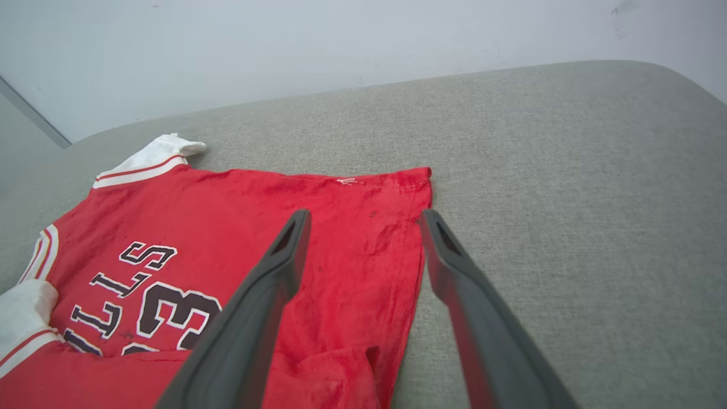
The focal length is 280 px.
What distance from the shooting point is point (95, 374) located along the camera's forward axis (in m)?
0.197

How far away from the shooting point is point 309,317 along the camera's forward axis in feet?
0.634

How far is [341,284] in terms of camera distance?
7.99 inches

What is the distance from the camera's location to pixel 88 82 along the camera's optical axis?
68.4 cm

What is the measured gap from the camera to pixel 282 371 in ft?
0.551

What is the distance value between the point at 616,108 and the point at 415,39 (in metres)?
0.361

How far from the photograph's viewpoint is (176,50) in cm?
59.2

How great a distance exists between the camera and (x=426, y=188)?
0.789ft

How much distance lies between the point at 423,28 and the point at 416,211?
438mm

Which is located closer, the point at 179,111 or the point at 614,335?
the point at 614,335

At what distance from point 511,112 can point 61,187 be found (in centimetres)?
63.8

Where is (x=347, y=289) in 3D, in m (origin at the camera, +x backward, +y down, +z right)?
(-0.200, 0.063, -0.010)

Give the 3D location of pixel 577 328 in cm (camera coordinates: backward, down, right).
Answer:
(-16.2, 7.6, 12.9)

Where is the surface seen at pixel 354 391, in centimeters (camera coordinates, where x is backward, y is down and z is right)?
(-15.2, 10.5, -0.5)

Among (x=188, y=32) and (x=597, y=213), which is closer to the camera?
(x=597, y=213)

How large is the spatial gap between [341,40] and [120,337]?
55.7 centimetres

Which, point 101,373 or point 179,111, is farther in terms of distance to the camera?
point 179,111

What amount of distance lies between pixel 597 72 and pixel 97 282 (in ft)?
1.987

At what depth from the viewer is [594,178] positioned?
0.226 meters

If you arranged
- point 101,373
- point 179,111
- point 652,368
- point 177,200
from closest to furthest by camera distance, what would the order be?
1. point 652,368
2. point 101,373
3. point 177,200
4. point 179,111

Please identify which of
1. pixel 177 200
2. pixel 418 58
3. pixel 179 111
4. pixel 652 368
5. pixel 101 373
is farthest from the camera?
pixel 179 111

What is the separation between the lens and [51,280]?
10.37 inches

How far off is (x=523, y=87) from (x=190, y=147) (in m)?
0.429
